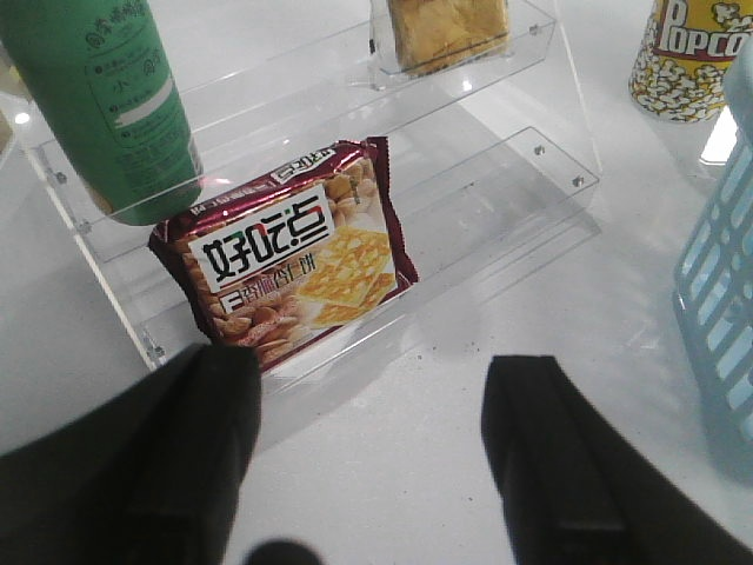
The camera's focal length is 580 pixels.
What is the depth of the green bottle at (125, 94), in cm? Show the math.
True size ≈ 6.2 cm
Opposite edges: (47, 121), (172, 79)
Size in the image = √((172 - 47)² + (121 - 79)²) = 132 px
Distance = focal length × true size / size in the image = 580 × 6.2 / 132 = 27.2 cm
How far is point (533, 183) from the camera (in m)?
0.491
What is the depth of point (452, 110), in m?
0.550
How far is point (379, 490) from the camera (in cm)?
34.3
